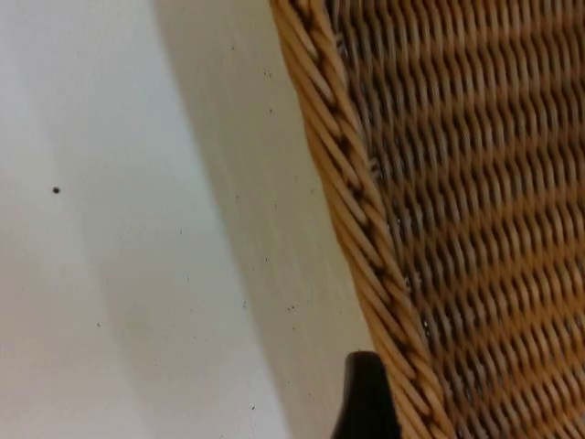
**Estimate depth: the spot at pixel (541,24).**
23.2 centimeters

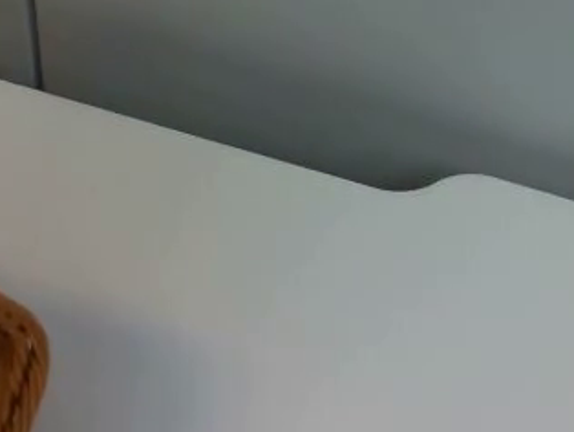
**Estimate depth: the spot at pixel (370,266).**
62.3 centimeters

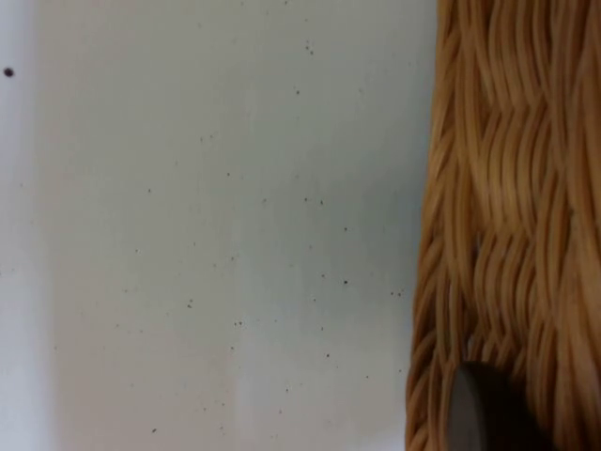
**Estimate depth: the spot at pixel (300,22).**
19.0 centimeters

